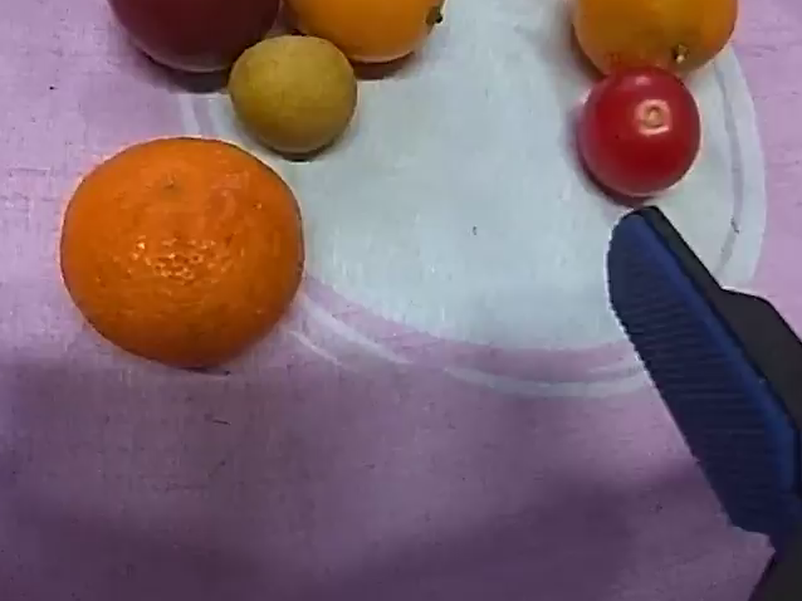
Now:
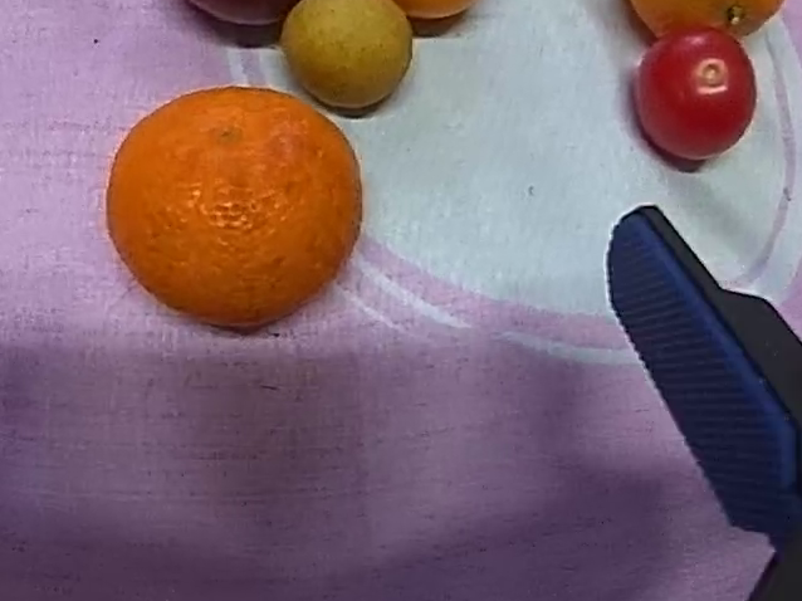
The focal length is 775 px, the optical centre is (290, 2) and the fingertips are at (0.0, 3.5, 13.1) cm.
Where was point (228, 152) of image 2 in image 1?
[172, 206]
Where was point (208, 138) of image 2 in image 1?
[152, 192]
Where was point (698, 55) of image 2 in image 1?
[641, 96]
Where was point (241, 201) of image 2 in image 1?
[184, 253]
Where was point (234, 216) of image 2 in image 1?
[177, 267]
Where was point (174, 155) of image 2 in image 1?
[121, 208]
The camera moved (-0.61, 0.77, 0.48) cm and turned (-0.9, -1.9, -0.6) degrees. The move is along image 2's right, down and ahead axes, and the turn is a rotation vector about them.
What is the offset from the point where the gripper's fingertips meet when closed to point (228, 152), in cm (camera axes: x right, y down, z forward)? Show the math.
Same point in image 1: (172, 206)
Lens distortion: too large to triangulate
Depth by eye ≈ 12.1 cm
Right of the camera = (x − centre x) × depth / focal length = (228 − 290) × 12.1 / 775 = -1.0 cm
Down from the camera = (y − centre y) × depth / focal length = (152 − 2) × 12.1 / 775 = 2.3 cm
Offset = (right, down, depth) − fingertips = (-1.0, 2.3, 12.1) − (0.0, 3.5, 13.1) = (-1.0, -1.2, -1.0) cm
Is that point where the fingertips would close? maybe
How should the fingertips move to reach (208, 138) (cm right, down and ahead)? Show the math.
Same point in image 1: (152, 192)
Lens distortion: too large to triangulate
Depth by eye ≈ 12.3 cm
Right of the camera = (x − centre x) × depth / focal length = (208 − 290) × 12.3 / 775 = -1.3 cm
Down from the camera = (y − centre y) × depth / focal length = (138 − 2) × 12.3 / 775 = 2.2 cm
Offset = (right, down, depth) − fingertips = (-1.3, 2.2, 12.3) − (0.0, 3.5, 13.1) = (-1.3, -1.3, -0.8) cm
Is that point where the fingertips would close? maybe
